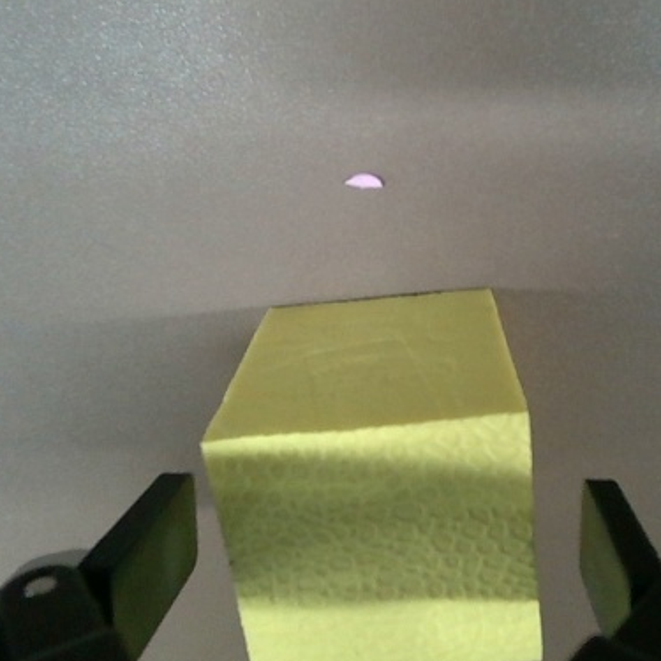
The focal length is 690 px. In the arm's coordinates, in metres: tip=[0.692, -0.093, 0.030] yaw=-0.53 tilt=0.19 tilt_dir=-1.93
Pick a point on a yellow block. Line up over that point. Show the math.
Yellow block: pixel (378, 520)
Spot straight below the gripper: (389, 516)
Gap right in the image ≈ 0.000 m
Gap up in the image ≈ 0.022 m
Image right, in the arm's axes = (cos(yaw), sin(yaw)) = (cos(-0.53), sin(-0.53)) = (0.863, -0.506)
Image up, in the arm's axes = (-sin(yaw), cos(yaw)) = (0.506, 0.863)
Move = gap right × image right + gap up × image up = 0.000 × (0.863, -0.506) + 0.022 × (0.506, 0.863) = (0.011, 0.019) m
New position = tip + move = (0.692, -0.093) + (0.011, 0.019) = (0.703, -0.074) m
Length of the move = √(0.011² + 0.019²) = 0.022 m
Already lined up (within 0.02 m)? 0.022 ≥ 0.02, so no
